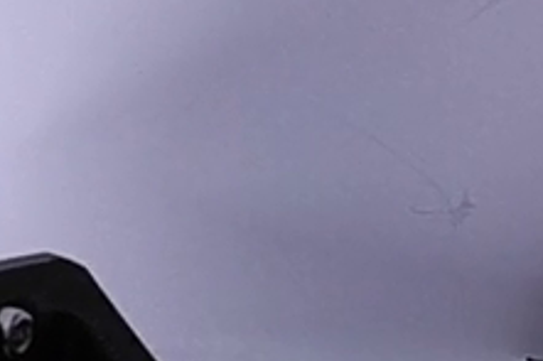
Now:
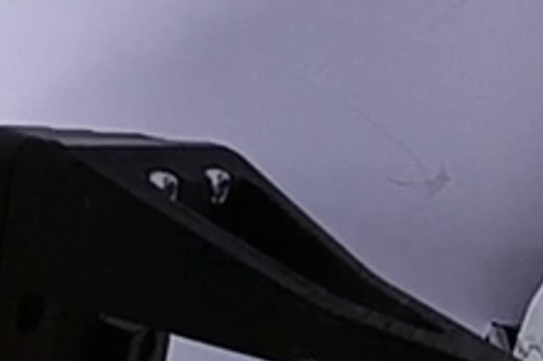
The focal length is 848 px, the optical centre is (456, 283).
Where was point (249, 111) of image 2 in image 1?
[254, 140]
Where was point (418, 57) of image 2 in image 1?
[434, 76]
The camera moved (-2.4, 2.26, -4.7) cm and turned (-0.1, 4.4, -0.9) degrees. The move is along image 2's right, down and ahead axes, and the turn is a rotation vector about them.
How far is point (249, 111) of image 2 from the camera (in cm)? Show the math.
Match in image 1: (254, 140)
Lens distortion: too large to triangulate
Depth by eye ≈ 54.6 cm
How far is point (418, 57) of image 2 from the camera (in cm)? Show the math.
Match in image 1: (434, 76)
Lens distortion: small
Without the rotation = (434, 76) rotated by (0.1, -4.4, 0.9) degrees = (372, 73)
Shift in x = 372 − 418 = -46 px
Pixels from centre = 372 − 456 = -84 px
Depth = (focal length × move right − pixels from centre × move ahead) / shift = (848 × (-2.4) − (-84) × (-4.7)) / (-46) = (-2035.2 − 394.8) / (-46) = -2430 / (-46) = 52.8 cm
